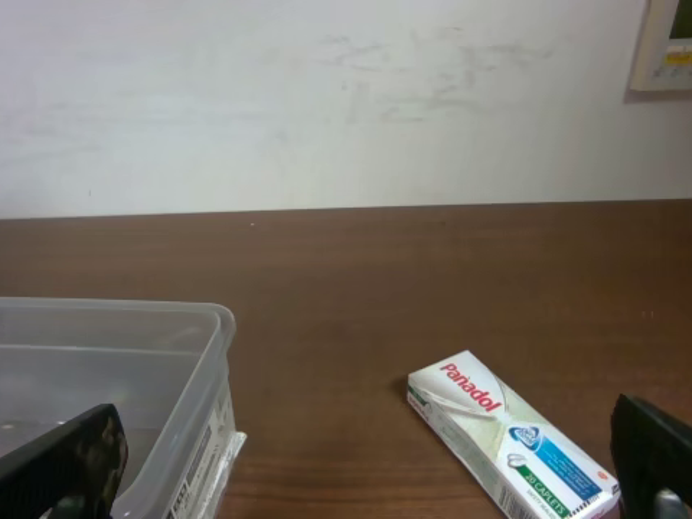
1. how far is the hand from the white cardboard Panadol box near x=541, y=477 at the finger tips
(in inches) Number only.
7.4
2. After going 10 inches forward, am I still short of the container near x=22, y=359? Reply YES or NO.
NO
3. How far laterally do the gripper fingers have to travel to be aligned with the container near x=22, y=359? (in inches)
8.0 to the left
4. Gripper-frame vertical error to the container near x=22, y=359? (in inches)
4.2 down
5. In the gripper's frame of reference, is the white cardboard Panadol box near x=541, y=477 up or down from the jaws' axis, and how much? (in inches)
5.1 down
